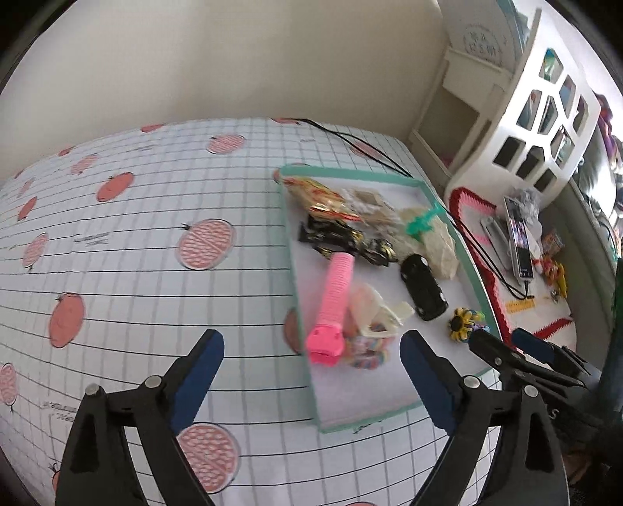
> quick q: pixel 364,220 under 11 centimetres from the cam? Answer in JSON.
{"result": false}
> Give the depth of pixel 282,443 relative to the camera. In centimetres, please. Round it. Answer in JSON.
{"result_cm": 16}
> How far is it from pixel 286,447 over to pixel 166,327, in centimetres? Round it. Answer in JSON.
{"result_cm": 15}
